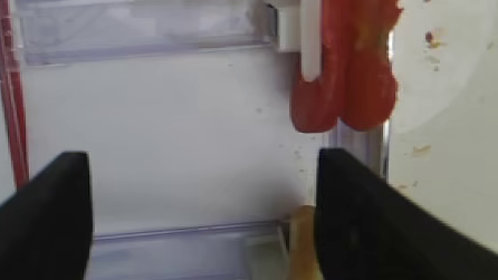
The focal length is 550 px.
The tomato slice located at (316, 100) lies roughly 5.0 inches from the fingertips.
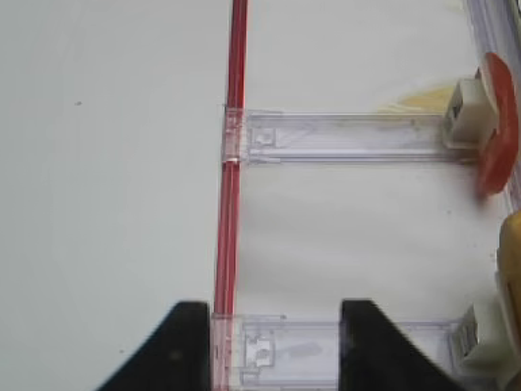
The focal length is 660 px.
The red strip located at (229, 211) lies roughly 10.1 inches from the fingertips.
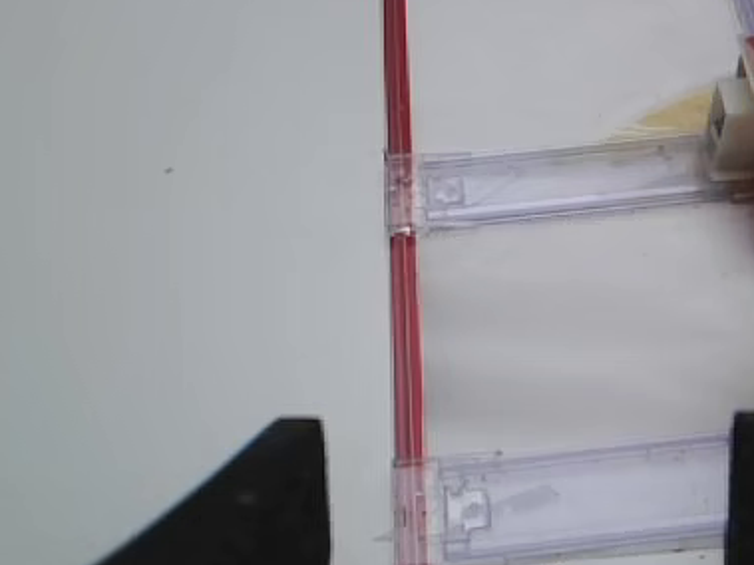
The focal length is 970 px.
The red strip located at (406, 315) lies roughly 10.1 inches from the fingertips.
